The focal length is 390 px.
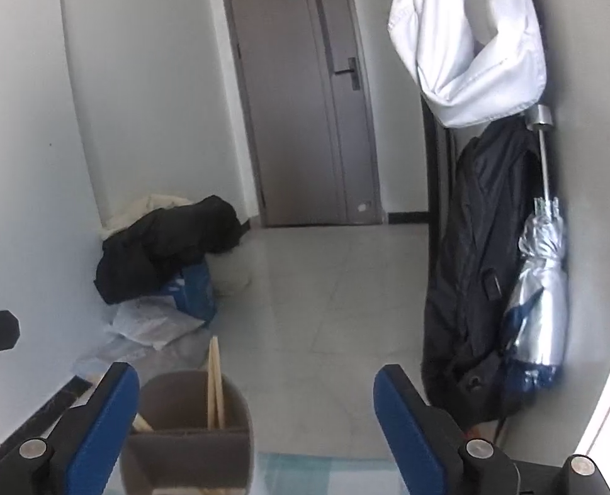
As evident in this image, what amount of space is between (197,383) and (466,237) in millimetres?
339

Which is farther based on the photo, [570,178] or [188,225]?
[188,225]

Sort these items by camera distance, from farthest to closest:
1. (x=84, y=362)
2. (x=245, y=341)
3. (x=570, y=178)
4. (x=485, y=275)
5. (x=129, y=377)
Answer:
(x=245, y=341) → (x=84, y=362) → (x=485, y=275) → (x=570, y=178) → (x=129, y=377)

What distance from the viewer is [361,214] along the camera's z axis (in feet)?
8.48

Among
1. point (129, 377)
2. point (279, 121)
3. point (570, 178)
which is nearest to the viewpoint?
point (129, 377)

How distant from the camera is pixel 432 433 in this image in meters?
0.08

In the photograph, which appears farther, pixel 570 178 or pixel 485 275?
pixel 485 275

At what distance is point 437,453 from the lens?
7.5 cm

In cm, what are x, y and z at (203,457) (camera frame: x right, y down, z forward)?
(-7.5, 16.3, 26.2)

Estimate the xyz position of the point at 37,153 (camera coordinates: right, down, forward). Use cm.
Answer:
(-83.6, -31.5, 99.4)

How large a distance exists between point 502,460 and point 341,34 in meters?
2.52

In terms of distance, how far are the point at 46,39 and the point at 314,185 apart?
1892 mm

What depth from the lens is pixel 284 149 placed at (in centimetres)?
254.7

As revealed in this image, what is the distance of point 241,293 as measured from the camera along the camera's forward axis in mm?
1784

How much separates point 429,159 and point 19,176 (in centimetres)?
117.3

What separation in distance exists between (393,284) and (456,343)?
1239mm

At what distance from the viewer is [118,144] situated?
1410 mm

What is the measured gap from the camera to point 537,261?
1.291ft

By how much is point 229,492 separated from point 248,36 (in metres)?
2.61

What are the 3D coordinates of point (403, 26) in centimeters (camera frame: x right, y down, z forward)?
(13.1, -27.7, 42.1)

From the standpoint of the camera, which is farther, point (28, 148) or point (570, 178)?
point (28, 148)

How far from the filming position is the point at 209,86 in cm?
219.3

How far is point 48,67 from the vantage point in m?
1.00
